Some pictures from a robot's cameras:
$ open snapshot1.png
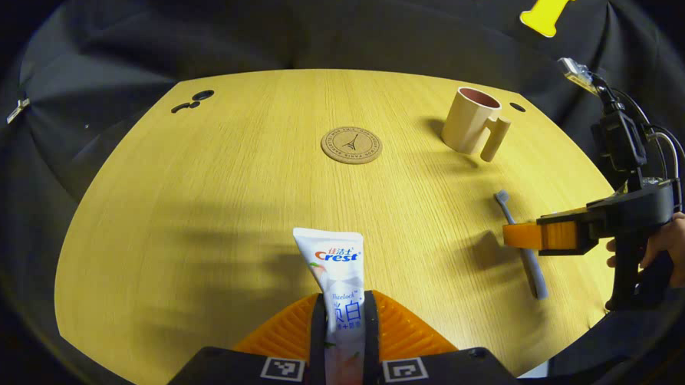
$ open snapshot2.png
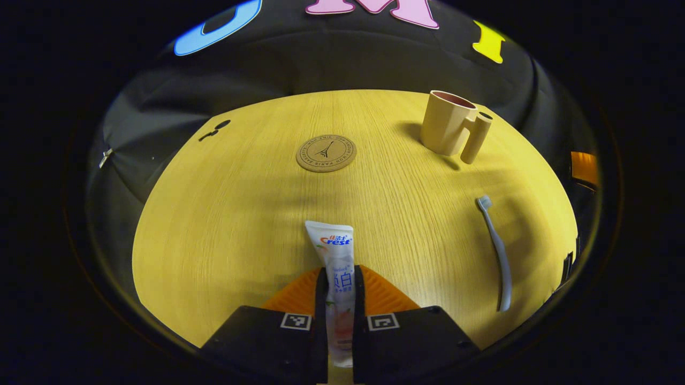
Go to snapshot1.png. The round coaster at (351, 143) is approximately 92 millimeters in width.
